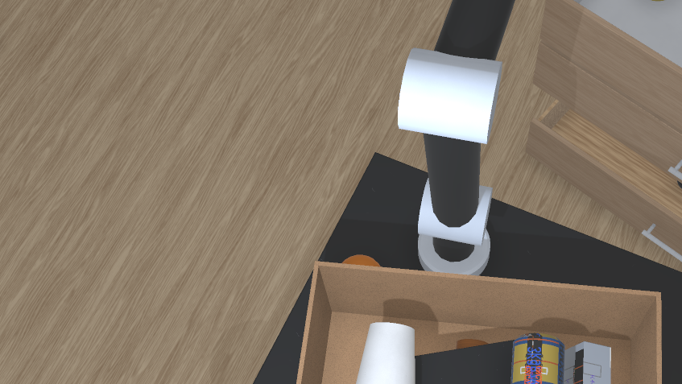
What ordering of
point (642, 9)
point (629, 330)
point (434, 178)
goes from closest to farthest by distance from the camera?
point (434, 178) → point (629, 330) → point (642, 9)

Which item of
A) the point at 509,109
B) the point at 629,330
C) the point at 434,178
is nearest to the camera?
the point at 434,178

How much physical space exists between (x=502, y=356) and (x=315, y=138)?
1.375m

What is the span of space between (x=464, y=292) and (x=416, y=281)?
6.2 cm

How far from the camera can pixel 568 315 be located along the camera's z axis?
4.024ft

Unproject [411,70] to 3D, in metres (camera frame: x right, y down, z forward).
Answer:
(0.061, -0.105, 0.858)

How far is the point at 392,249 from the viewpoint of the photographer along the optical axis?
4.481ft

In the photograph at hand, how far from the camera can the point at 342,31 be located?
2639 millimetres

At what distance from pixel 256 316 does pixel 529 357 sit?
49.03 inches

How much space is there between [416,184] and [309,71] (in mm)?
1242

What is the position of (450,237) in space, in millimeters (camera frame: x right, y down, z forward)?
(134, 56, 1219)

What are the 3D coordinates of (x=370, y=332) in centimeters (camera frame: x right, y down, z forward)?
(3.4, 16.2, 114.4)

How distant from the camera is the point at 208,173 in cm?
248.8

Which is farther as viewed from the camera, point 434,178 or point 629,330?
point 629,330

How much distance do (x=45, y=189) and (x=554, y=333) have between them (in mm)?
1600

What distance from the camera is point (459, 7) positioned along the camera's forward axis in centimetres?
90.4

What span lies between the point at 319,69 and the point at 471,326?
1399 mm

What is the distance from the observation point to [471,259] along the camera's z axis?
131.2 cm

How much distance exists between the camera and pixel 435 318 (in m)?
1.301

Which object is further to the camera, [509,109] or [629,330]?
[509,109]

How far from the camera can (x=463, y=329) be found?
130.4 centimetres

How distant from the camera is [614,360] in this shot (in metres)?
1.270
